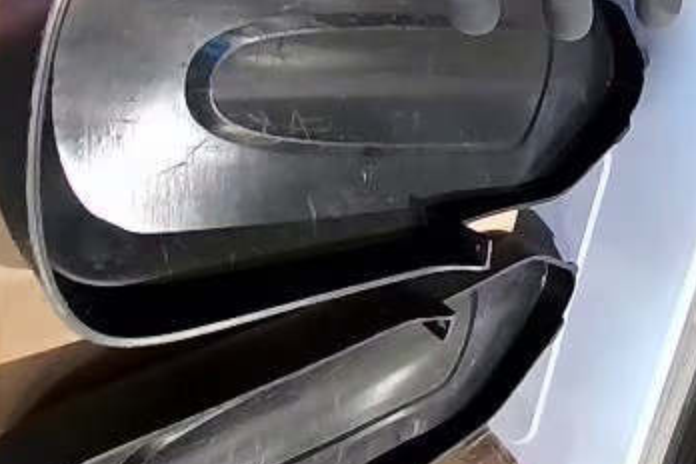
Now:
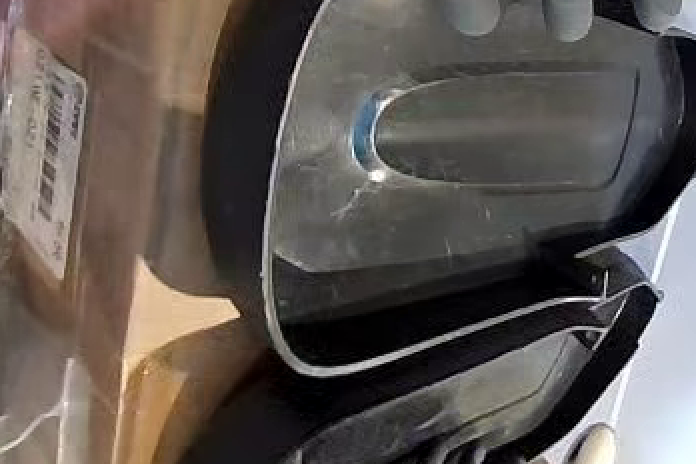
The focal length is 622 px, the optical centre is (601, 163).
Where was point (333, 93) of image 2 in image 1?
[149, 37]
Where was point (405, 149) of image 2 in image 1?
[253, 103]
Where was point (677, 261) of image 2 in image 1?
[606, 224]
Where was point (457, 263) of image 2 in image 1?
[329, 225]
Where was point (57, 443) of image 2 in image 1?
out of view
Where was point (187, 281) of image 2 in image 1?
out of view
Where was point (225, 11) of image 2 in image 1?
out of view
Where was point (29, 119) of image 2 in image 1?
out of view
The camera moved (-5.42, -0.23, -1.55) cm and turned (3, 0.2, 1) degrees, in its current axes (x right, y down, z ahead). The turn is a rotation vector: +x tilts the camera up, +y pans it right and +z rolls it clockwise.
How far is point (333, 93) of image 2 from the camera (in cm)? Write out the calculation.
In image 1: (149, 37)
Lens distortion: small
Without the rotation = (149, 37) rotated by (-3, -0.2, -1) degrees = (148, 78)
Disparity in x = 148 − 333 = -185 px
Pixels from centre = 148 − 601 = -453 px
Depth = (focal length × move right − pixels from centre × move ahead) ÷ disparity = (622 × (-5.42) − (-453) × (-1.55)) ÷ (-185) = (-3371.24 − 702.15) ÷ (-185) = -4073.39 ÷ (-185) = 22.0 cm
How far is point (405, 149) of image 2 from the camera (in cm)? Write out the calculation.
In image 1: (253, 103)
Lens distortion: small
Without the rotation = (253, 103) rotated by (-3, -0.2, -1) degrees = (251, 142)
Disparity in x = 251 − 405 = -154 px
Pixels from centre = 251 − 601 = -350 px
Depth = (focal length × move right − pixels from centre × move ahead) ÷ disparity = (622 × (-5.42) − (-350) × (-1.55)) ÷ (-154) = (-3371.24 − 542.5) ÷ (-154) = -3913.74 ÷ (-154) = 25.4 cm
